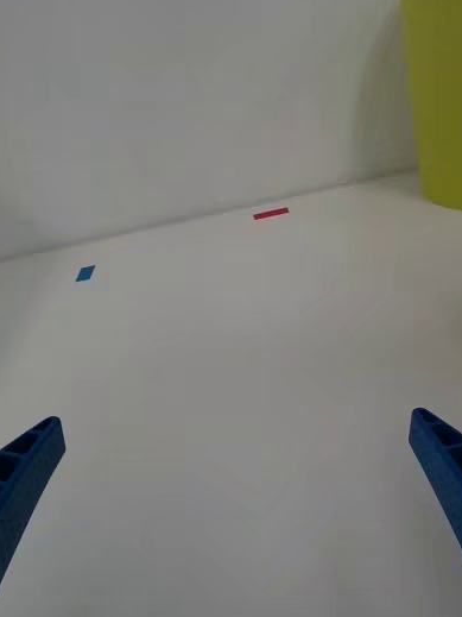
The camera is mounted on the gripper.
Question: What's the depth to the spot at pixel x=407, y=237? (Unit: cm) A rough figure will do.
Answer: 48

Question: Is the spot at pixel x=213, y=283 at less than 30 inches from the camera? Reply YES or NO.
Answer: YES

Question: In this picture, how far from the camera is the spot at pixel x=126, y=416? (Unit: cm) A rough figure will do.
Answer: 35

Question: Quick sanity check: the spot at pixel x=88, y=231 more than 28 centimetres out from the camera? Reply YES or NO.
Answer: YES

